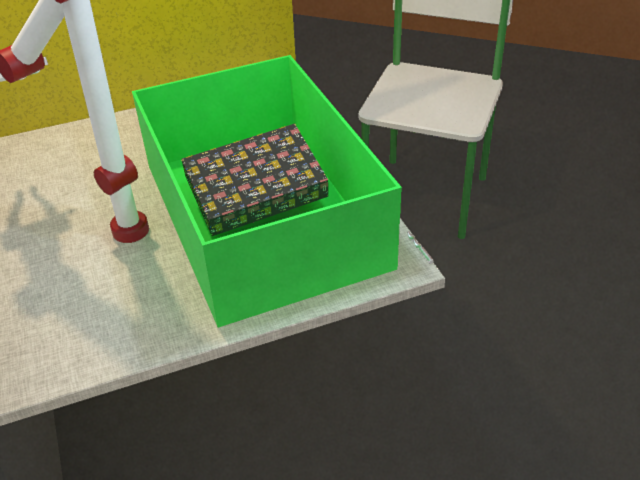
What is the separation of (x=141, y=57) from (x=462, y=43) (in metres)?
2.34

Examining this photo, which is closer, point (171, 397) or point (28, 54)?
point (28, 54)

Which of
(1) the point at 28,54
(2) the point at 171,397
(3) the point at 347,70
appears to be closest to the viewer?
(1) the point at 28,54

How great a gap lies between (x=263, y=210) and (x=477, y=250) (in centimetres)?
131.7

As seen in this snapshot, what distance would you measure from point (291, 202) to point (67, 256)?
0.51 meters

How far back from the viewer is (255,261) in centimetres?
142.2

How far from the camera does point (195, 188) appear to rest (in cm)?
163.8

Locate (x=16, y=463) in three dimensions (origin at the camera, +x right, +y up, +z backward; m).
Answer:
(-0.634, -0.467, -1.569)

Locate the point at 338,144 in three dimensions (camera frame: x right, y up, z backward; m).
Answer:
(0.042, 0.217, -1.706)

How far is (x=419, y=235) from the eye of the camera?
2822mm

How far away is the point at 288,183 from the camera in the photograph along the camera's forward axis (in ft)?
5.39

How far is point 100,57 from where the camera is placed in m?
1.42

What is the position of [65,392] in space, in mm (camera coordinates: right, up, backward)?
(-469, -281, -1385)

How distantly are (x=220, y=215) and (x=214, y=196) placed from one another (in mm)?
56

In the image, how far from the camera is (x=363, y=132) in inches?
104.30

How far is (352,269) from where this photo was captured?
1544mm

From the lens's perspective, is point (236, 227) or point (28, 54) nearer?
point (28, 54)

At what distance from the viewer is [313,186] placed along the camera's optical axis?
1647mm

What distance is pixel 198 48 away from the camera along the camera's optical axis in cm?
209.1

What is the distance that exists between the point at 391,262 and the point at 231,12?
916 mm

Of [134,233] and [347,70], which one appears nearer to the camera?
[134,233]

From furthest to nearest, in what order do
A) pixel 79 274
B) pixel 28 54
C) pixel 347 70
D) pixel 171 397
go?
pixel 347 70 → pixel 171 397 → pixel 79 274 → pixel 28 54

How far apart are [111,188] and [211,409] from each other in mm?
924
